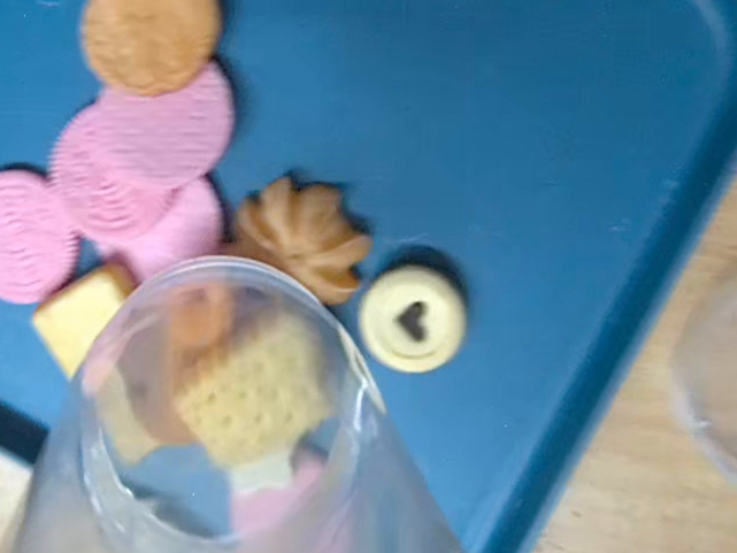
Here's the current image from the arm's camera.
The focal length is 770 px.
The straight-line distance between the brown swirl at column 304, row 237 and the pale round at column 413, row 317 is 0.040 meters.
The brown swirl at column 304, row 237 lies at roughly 0.235 meters from the camera.
The spot at column 277, row 179 appears at a camera distance of 0.234 meters.
